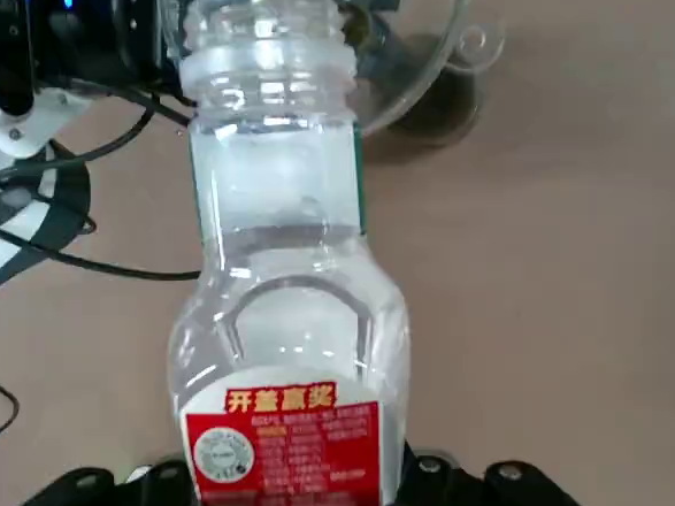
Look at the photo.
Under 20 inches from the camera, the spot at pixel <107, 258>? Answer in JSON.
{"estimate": false}

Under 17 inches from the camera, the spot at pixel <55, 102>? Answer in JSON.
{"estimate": true}

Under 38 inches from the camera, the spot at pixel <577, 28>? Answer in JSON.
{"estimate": true}

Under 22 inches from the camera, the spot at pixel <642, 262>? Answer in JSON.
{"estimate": true}

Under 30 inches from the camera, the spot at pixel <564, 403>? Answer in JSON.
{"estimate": true}

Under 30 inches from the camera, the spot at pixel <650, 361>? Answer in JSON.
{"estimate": true}

